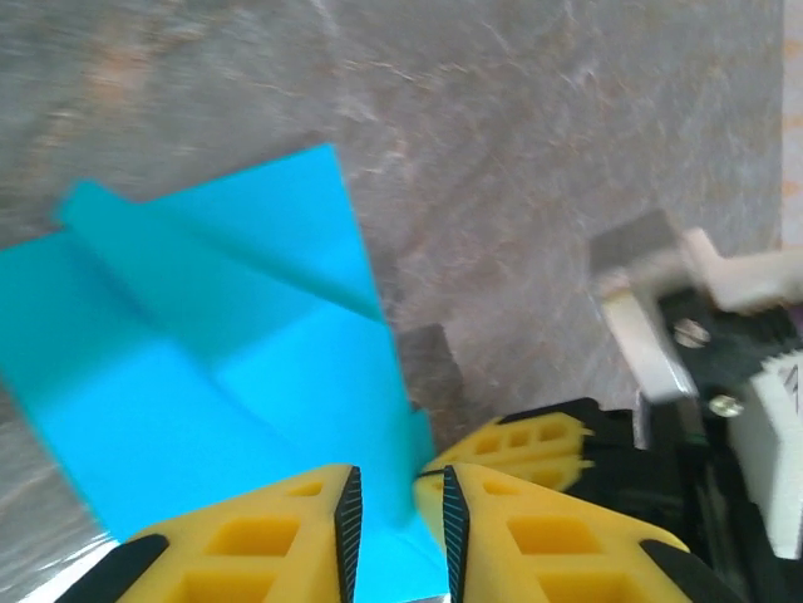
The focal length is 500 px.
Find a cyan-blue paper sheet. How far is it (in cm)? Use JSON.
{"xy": [196, 342], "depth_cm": 12.5}
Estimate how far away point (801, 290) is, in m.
0.099
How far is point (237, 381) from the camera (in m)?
0.132
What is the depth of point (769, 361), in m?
0.104
